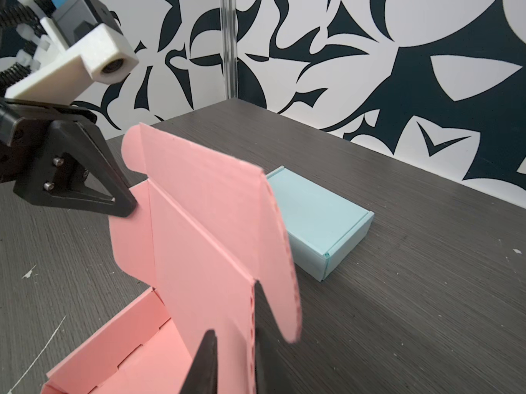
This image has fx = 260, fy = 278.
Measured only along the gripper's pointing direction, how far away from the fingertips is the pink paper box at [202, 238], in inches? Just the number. 1.6
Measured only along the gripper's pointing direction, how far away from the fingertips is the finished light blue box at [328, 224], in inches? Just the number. 8.1
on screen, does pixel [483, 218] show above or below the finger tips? above
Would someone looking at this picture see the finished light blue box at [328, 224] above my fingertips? yes
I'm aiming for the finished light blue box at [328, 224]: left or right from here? right
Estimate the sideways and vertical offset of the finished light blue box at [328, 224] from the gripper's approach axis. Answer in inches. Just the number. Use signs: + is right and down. [4.6, 3.4]
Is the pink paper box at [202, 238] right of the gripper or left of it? left
